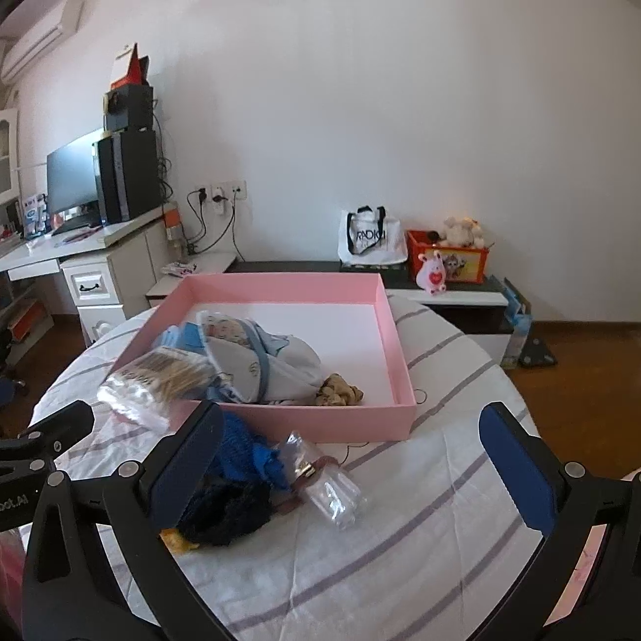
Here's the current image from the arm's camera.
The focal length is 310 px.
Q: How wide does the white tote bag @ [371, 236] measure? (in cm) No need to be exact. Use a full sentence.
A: The breadth of the white tote bag @ [371, 236] is about 28 centimetres.
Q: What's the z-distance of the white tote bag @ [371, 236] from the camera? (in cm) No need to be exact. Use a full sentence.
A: The distance between the lens and the white tote bag @ [371, 236] is 121 centimetres.
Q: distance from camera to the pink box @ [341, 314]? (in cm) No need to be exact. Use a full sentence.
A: The pink box @ [341, 314] is at a depth of 40 centimetres.
